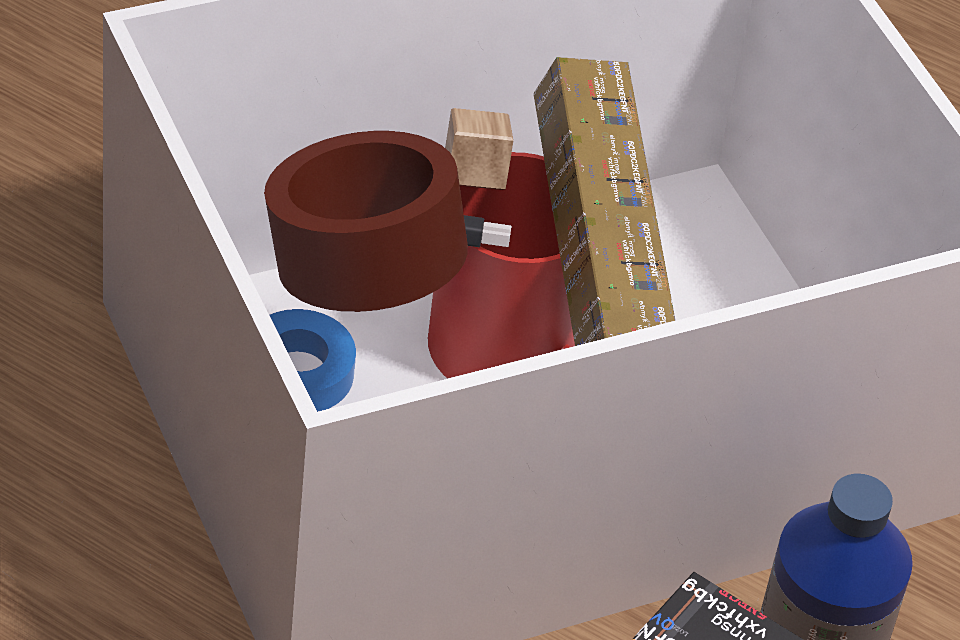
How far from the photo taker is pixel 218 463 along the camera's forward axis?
5.027 feet

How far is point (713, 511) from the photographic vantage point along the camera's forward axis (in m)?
1.548

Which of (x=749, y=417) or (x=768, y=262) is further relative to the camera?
(x=768, y=262)

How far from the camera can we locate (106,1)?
1876mm

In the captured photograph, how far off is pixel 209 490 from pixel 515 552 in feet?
0.575

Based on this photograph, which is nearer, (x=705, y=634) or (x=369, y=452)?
(x=705, y=634)

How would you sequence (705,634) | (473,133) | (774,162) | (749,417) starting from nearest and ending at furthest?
(705,634) < (749,417) < (473,133) < (774,162)

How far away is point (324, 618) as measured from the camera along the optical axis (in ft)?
4.839

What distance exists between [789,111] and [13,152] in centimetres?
46.3

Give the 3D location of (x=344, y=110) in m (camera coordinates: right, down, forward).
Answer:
(-0.076, -0.117, 1.653)

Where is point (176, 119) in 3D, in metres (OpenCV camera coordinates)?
(-0.165, -0.109, 1.606)

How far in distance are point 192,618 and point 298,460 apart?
20.1 cm

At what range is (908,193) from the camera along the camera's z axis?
1.602m

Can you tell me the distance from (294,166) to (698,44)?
30.1 cm

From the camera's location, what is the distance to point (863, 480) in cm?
146.4

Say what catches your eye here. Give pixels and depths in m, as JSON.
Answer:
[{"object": "box", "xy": [601, 199], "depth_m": 1.574}]

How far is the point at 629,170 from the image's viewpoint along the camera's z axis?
1.589m

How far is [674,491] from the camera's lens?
1519 millimetres
